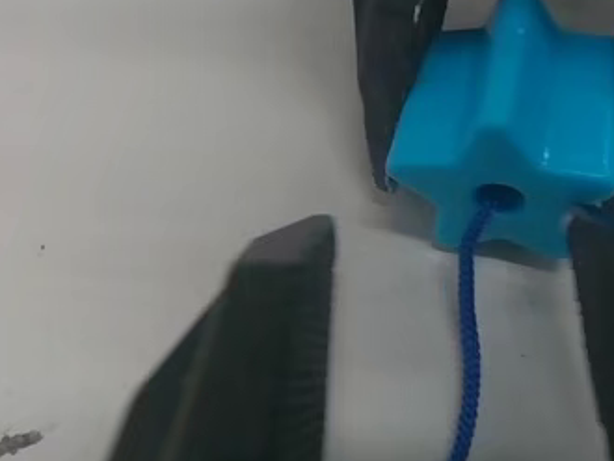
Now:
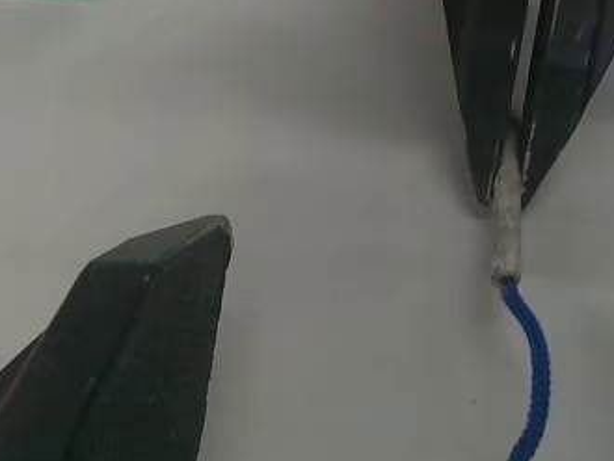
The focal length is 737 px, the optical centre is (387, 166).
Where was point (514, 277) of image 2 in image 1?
moved
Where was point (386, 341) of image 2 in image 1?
[447, 258]
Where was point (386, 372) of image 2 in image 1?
[447, 291]
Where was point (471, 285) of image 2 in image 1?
moved
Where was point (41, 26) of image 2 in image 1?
out of view
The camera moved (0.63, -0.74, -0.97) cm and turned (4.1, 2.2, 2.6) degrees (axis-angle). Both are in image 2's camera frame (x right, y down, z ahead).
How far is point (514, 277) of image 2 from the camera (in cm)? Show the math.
In image 1: it moved, so can't triangulate
Estimated depth ≈ 12.5 cm
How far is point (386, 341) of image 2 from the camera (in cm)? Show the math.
In image 1: (447, 258)
Lens distortion: small
Corrected for the turn = (447, 258) rotated by (-4.1, -2.2, -2.6) degrees = (424, 310)
Parallax in x = 424 - 386 = 38 px
Pixels from centre = 424 - 387 = 37 px
Depth = (focal length × move right - pixels from centre × move ahead) / parallax = (737 × 0.63 - 37 × (-0.97)) / 38 = (464.31 - (-35.89)) / 38 = 500.2 / 38 = 13.2 cm
